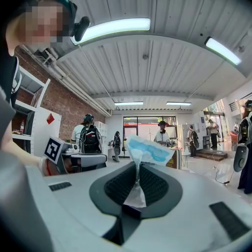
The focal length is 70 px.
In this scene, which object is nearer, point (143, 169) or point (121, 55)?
point (143, 169)

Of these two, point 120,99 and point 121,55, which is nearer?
point 121,55

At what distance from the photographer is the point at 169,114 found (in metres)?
4.230

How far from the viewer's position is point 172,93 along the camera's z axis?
8.312ft

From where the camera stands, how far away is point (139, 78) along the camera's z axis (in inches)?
82.76

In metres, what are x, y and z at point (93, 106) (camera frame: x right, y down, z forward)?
(-1.608, -0.931, 3.460)

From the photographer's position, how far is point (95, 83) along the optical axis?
7.895ft

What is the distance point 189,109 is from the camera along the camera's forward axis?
12.760ft

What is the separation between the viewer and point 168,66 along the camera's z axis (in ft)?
4.810

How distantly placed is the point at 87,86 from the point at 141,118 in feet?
10.938

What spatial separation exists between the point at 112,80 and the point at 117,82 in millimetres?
197

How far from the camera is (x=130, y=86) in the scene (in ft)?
8.265

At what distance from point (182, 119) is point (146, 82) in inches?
139.24

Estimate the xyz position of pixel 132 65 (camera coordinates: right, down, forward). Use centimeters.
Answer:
(11.9, -162.1, 163.1)

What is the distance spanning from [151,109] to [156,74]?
9.104 ft

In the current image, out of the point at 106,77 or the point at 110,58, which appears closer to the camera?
the point at 110,58

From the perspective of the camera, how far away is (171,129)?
4256 millimetres
